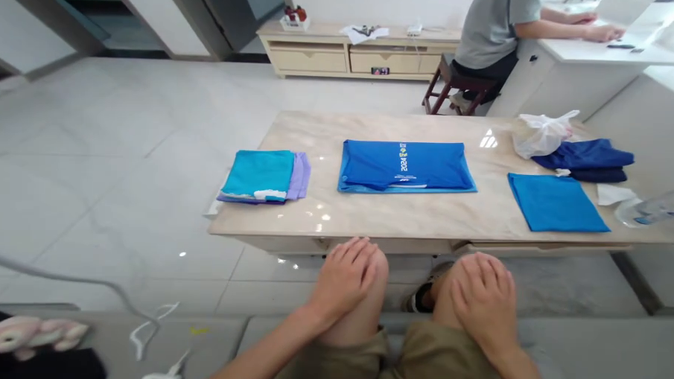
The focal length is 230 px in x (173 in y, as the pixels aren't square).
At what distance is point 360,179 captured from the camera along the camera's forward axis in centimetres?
73.3

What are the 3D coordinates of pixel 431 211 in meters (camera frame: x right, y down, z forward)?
(0.272, 0.085, 0.638)

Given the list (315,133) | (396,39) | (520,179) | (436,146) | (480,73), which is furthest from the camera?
(396,39)

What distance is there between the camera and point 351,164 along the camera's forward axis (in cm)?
78.6

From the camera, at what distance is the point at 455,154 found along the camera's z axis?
29.63 inches

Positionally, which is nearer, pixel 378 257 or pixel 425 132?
pixel 378 257

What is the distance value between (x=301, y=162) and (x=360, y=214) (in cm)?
30.7

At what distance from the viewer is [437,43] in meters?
1.598

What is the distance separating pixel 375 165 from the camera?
30.33 inches

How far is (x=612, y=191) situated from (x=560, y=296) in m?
0.570

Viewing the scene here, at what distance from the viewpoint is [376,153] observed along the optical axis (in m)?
0.806

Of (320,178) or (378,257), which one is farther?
(320,178)

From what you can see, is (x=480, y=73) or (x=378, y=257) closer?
(x=378, y=257)

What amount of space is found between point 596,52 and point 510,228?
96.8 cm

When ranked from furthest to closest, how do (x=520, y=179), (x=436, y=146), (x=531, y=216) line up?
(x=436, y=146)
(x=520, y=179)
(x=531, y=216)

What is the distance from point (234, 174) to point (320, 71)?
1779 millimetres

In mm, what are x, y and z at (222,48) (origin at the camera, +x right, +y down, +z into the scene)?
(-1078, -1819, 2406)

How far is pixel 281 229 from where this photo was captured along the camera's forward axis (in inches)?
27.21

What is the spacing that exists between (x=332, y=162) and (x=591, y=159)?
2.890 ft

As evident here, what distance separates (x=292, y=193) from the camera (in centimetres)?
73.3

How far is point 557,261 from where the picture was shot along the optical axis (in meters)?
0.872

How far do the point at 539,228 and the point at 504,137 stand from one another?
498mm

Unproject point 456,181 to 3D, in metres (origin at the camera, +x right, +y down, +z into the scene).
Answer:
(0.373, -0.032, 0.670)
